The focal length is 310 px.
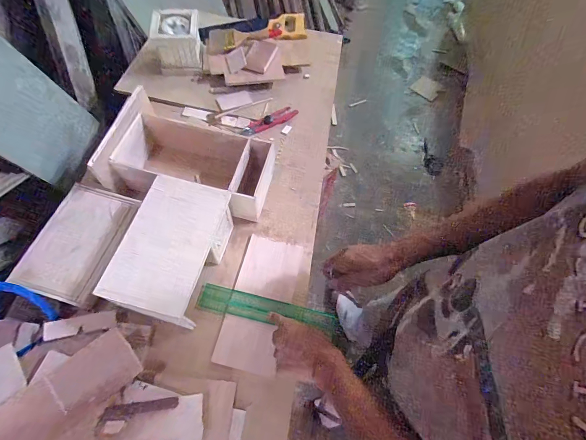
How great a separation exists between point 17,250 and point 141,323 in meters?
0.487

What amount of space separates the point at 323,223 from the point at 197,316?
3.322ft

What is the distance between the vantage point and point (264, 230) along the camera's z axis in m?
0.658

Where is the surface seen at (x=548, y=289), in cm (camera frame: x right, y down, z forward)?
(17.4, 4.8, 21.0)

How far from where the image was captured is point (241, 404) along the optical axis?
51.8 cm

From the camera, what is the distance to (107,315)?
0.538 metres

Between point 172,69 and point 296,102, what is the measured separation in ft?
1.144

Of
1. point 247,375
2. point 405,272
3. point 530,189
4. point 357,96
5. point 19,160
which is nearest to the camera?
point 405,272

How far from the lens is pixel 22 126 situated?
0.728 metres

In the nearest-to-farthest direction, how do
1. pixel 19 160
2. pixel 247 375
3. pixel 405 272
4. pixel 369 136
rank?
1. pixel 405 272
2. pixel 247 375
3. pixel 19 160
4. pixel 369 136

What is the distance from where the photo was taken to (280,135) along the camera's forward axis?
0.778m

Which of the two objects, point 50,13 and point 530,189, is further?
point 530,189

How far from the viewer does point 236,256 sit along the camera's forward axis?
63.0cm

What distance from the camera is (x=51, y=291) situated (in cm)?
52.8

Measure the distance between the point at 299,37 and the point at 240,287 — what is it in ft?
2.527

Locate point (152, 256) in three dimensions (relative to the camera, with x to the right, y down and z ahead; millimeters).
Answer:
(-225, 58, 493)

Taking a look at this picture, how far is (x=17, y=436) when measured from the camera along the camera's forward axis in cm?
44.1

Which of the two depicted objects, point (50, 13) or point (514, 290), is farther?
point (50, 13)

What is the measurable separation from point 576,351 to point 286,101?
0.781 meters

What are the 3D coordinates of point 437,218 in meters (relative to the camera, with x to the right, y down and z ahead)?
(0.763, -0.006, 1.626)

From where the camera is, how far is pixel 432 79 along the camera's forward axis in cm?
223.8

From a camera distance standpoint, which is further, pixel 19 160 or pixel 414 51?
pixel 414 51

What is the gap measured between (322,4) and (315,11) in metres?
0.220
